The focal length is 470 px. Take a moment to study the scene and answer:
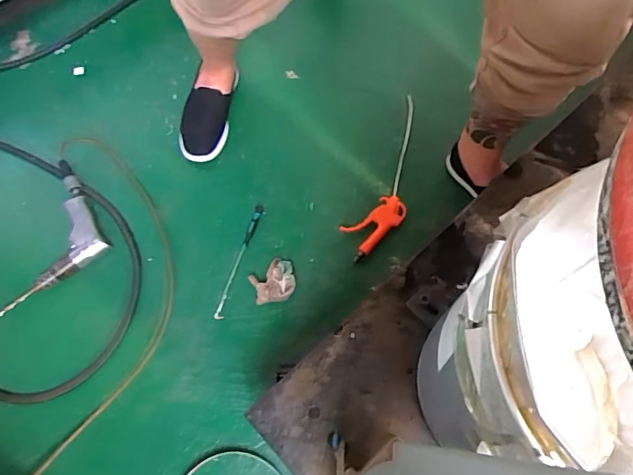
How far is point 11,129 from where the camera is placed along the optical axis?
1.073 meters

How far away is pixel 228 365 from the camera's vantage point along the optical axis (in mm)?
850

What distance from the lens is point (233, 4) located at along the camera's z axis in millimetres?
629

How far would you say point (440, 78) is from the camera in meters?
1.105

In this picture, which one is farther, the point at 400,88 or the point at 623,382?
the point at 400,88

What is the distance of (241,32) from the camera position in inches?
28.92

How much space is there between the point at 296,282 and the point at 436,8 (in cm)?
75.3

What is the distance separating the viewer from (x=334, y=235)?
0.938 m

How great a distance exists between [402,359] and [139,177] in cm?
67.4

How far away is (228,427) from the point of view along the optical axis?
0.819 metres

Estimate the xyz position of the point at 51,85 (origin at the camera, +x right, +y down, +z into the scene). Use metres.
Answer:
(-0.623, -0.356, 1.130)

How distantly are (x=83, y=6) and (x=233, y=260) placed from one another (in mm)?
814

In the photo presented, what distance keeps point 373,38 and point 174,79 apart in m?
0.475

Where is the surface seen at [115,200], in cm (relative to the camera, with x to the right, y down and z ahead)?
(-42.9, -7.8, 101.1)

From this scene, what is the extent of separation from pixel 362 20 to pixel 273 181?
18.57 inches

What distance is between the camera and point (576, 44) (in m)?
0.524

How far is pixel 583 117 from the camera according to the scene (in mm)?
822

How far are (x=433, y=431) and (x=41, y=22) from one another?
4.376ft

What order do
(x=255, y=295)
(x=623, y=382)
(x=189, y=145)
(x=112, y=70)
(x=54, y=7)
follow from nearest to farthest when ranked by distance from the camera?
1. (x=623, y=382)
2. (x=255, y=295)
3. (x=189, y=145)
4. (x=112, y=70)
5. (x=54, y=7)

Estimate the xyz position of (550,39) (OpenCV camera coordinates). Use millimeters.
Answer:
(261, -220, 542)

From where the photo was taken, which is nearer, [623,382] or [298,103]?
[623,382]

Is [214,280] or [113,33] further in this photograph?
[113,33]

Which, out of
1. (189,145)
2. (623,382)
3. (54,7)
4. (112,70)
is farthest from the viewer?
(54,7)
